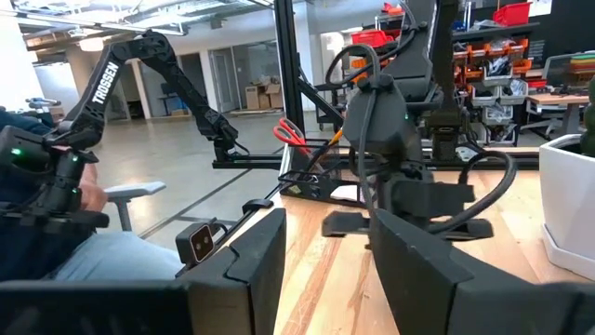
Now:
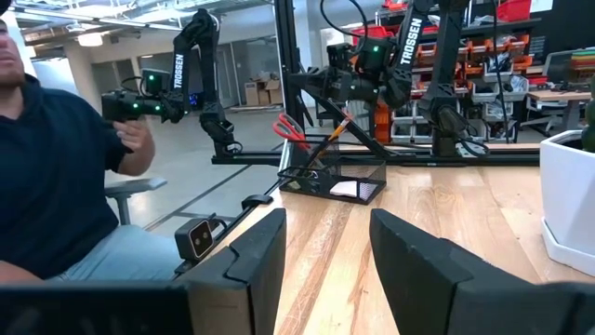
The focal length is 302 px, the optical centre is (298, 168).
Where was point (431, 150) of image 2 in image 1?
[431, 154]
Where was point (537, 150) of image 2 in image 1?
[537, 154]
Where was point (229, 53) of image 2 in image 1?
[229, 57]
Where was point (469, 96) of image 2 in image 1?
[469, 100]
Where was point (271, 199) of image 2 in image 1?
[271, 203]
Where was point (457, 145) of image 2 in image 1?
[457, 149]
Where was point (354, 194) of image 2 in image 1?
[355, 198]
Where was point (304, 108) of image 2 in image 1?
[304, 112]
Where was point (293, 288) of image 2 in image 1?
[294, 293]
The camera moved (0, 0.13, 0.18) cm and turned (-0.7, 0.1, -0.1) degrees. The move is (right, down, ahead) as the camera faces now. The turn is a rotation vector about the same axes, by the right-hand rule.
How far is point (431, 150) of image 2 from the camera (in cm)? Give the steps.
Same point in image 1: (431, 154)
Lens distortion: small
Corrected for the turn = (431, 154) rotated by (0.7, -0.1, 0.1) degrees = (430, 151)
Parallax in x = 430 − 431 = -1 px, too small to triangulate
Depth by eye ≈ 72.7 cm
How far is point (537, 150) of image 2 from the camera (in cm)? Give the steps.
Same point in image 1: (537, 154)
Lens distortion: small
Corrected for the turn = (537, 154) rotated by (0.7, -0.1, 0.1) degrees = (536, 151)
Parallax in x = 536 − 537 = -1 px, too small to triangulate
Depth by eye ≈ 67.1 cm
